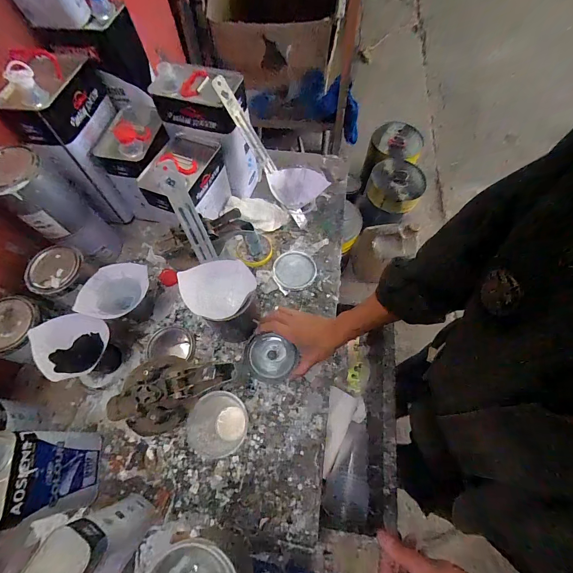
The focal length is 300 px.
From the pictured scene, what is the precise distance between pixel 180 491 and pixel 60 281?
425 mm

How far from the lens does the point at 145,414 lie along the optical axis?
427mm

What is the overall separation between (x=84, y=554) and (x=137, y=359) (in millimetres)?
317

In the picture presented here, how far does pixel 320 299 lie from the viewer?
0.66 m

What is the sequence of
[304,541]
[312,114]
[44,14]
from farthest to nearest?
1. [312,114]
2. [44,14]
3. [304,541]

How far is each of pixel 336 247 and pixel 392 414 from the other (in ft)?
1.26

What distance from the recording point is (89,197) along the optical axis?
67.2 centimetres

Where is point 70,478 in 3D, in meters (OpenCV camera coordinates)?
(-0.332, 0.296, 0.457)

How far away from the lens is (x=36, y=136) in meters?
0.56

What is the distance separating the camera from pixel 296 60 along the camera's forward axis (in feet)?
3.09

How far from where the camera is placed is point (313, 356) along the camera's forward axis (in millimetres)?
525

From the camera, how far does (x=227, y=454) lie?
0.52m

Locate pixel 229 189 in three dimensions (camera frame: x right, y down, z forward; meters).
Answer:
(-0.131, -0.223, 0.706)

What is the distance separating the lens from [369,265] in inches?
54.48

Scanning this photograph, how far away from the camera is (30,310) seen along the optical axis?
523 millimetres

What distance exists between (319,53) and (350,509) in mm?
1207

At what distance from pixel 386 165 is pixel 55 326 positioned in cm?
140.1

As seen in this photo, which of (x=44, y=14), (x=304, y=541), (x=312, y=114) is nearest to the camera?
(x=304, y=541)

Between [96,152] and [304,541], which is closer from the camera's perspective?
[304,541]

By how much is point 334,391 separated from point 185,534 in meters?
0.40

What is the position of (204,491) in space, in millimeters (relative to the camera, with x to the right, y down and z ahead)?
(-139, 347, 504)

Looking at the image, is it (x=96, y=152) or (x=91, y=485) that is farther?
(x=96, y=152)

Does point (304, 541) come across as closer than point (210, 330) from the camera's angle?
Yes
